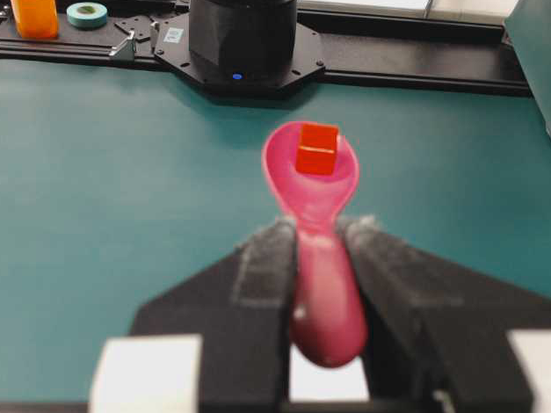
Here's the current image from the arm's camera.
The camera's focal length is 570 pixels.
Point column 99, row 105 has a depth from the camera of 60.9 centimetres.
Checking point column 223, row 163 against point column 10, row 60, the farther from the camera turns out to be point column 10, row 60.
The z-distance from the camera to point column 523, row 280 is 48.7 centimetres.
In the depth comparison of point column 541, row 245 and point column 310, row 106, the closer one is point column 541, row 245.
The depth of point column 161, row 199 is 51.0 centimetres.
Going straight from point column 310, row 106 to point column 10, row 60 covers 34.9 centimetres.
